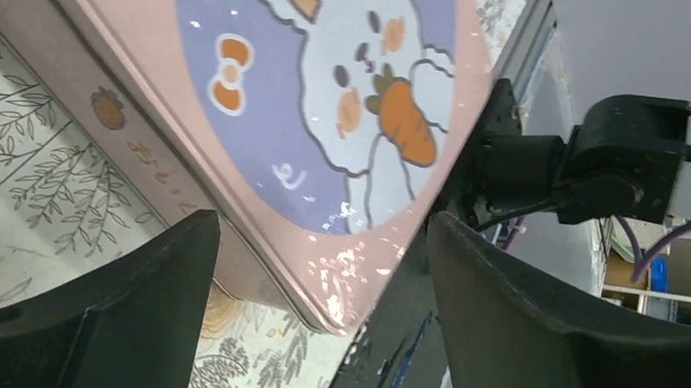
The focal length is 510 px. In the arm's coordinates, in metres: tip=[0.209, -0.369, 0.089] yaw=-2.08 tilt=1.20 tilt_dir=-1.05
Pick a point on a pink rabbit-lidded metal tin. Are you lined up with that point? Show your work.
Pink rabbit-lidded metal tin: pixel (233, 7)
Spot straight below the gripper: (261, 215)
Error right in the picture ≈ -0.015 m
Error up in the picture ≈ 0.064 m
Picture right, in the arm's axes = (cos(yaw), sin(yaw)) = (cos(-2.08), sin(-2.08)) = (-0.487, -0.873)
Picture up, in the arm's axes = (-sin(yaw), cos(yaw)) = (0.873, -0.487)
Move = error right · picture right + error up · picture up = -0.015 · (-0.487, -0.873) + 0.064 · (0.873, -0.487) = (0.063, -0.018) m
Target = tip + move = (0.209, -0.369) + (0.063, -0.018) = (0.272, -0.387) m
Length of the move = √(0.063² + (-0.018)²) = 0.066 m
Lined up (within 0.02 m)? 0.066 ≥ 0.02, so no
